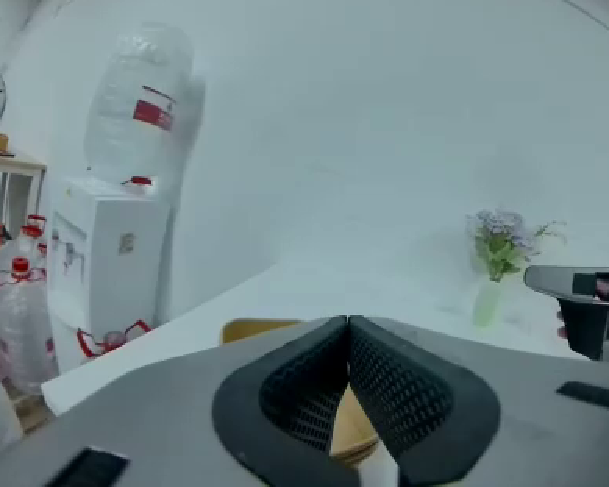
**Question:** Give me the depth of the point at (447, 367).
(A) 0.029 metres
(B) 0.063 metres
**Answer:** B

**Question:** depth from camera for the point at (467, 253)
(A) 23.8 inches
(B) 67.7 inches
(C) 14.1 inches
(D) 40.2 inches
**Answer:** A

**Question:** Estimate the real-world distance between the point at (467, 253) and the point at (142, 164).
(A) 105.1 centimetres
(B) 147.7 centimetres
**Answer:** A

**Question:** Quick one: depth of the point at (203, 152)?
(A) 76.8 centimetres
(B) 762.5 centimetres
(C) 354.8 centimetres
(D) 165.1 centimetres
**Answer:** A

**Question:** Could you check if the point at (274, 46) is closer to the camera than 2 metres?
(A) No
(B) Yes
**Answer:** B

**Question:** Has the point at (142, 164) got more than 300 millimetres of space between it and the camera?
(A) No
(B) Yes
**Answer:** B

